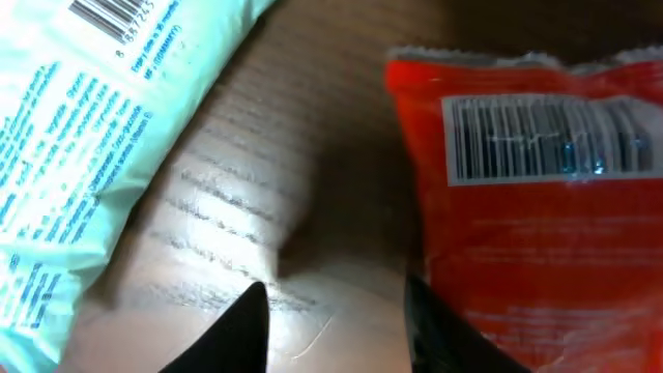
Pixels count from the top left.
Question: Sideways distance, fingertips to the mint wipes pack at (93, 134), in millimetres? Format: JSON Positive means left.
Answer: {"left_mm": 53}

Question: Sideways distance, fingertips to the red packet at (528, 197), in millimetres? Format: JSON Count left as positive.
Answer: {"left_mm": -42}

